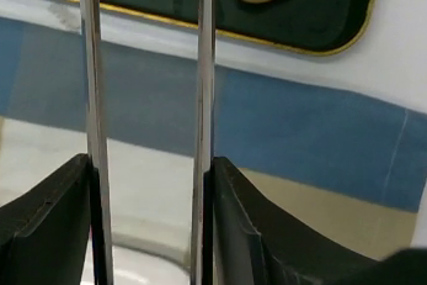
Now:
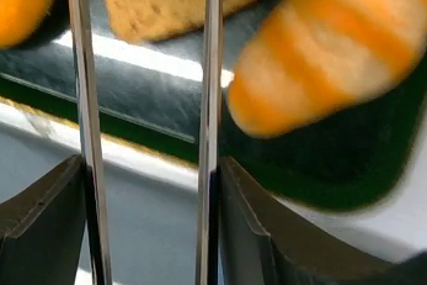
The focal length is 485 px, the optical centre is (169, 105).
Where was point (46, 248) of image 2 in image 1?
on the gripper
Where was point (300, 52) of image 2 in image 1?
out of view
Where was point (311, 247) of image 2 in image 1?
on the gripper
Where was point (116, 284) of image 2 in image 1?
[141, 146]
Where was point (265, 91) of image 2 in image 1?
out of view
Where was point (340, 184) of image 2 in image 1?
[319, 42]
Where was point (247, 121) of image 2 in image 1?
out of view
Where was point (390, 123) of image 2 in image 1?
out of view
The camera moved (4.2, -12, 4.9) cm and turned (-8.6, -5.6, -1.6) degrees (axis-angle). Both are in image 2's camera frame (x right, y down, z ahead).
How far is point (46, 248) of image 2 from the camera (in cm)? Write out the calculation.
Same point in image 1: it moves with the camera, so can't triangulate
Depth ≈ 10.2 cm
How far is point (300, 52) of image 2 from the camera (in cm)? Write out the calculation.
Same point in image 1: out of view, so can't triangulate
Depth ≈ 20.7 cm
